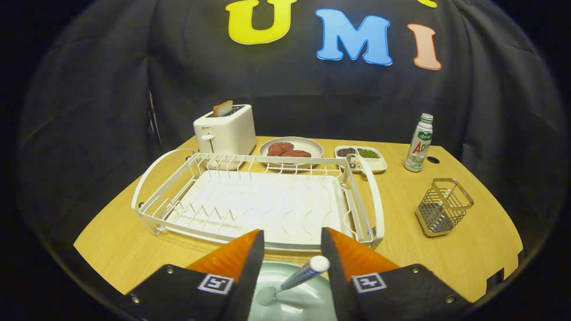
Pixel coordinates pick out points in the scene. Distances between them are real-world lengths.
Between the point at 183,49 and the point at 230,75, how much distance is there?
304 millimetres

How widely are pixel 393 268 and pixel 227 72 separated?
0.851 m

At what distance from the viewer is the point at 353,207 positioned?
0.351m

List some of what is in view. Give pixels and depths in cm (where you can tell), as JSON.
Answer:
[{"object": "wire basket", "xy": [444, 207]}, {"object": "pale green plate", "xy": [290, 310]}, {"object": "white toaster", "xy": [224, 130], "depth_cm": 44.3}, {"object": "spoon", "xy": [299, 278]}, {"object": "white dish rack", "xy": [261, 202], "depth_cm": 39.2}, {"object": "bottle", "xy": [419, 144], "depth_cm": 43.6}]

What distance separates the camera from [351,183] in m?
0.374

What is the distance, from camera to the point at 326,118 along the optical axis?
2.592 ft

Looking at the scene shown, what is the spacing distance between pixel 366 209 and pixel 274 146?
370mm

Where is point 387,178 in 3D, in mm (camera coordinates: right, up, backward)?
(283, -57, -469)

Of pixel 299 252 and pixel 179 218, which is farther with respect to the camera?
pixel 179 218

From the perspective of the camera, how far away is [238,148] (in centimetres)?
49.1

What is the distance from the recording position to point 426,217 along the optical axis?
0.956 feet

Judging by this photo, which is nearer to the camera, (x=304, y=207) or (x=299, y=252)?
(x=299, y=252)

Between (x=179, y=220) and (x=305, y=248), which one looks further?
(x=179, y=220)

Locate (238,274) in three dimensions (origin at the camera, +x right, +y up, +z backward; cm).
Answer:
(-2.6, -6.9, -8.1)

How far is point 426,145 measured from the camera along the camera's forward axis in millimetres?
430

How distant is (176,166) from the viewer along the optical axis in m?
0.531

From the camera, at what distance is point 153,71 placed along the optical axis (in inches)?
26.50

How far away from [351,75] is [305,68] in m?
0.200
